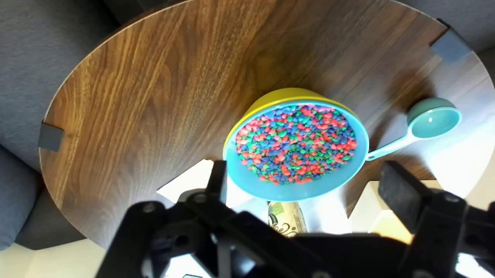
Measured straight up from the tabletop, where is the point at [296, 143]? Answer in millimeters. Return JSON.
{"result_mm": 44}
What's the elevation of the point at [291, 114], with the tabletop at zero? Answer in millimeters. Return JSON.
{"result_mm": 45}
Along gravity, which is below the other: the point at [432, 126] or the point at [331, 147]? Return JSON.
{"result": "point at [432, 126]"}
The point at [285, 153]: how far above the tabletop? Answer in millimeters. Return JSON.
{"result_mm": 47}
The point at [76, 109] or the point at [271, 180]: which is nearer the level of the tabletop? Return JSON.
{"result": "point at [76, 109]"}
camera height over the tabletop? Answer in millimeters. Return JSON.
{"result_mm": 307}
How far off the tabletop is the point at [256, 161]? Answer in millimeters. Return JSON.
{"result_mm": 46}
